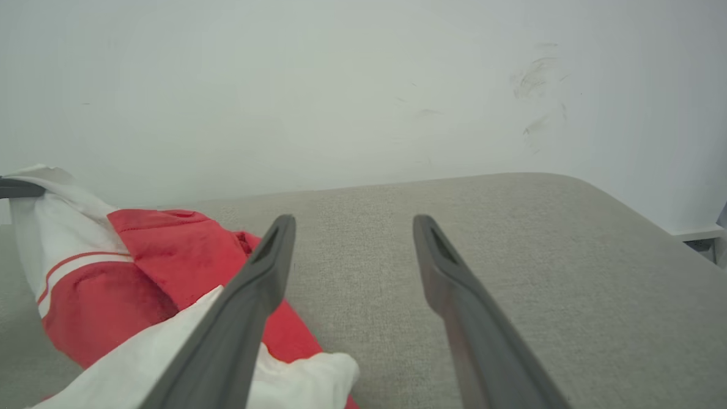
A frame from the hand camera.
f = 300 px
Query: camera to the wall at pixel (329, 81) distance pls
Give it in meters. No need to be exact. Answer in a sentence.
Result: Seen from the camera, the wall at pixel (329, 81) lies at a depth of 0.55 m.
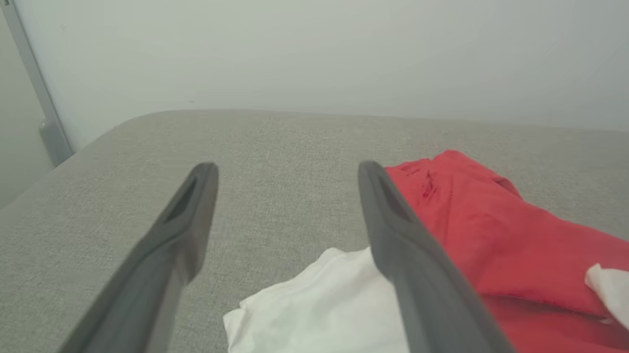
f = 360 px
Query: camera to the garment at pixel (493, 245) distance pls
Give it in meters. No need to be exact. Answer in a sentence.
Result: Seen from the camera, the garment at pixel (493, 245) lies at a depth of 0.23 m.
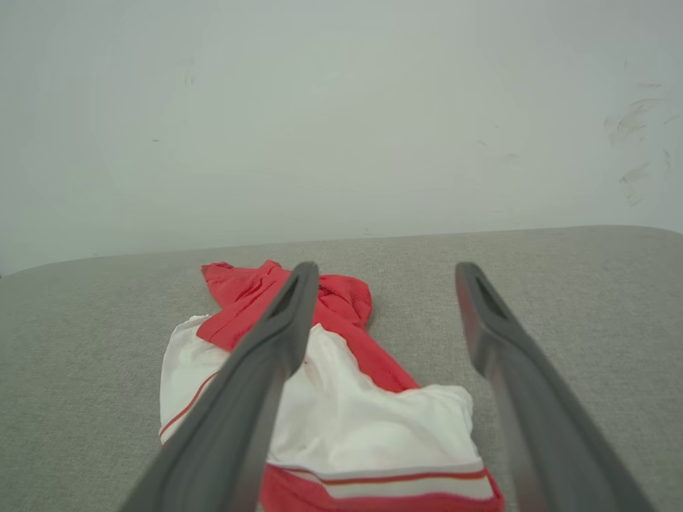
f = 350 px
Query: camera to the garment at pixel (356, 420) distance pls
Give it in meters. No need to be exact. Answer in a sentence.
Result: Seen from the camera, the garment at pixel (356, 420) lies at a depth of 0.18 m.
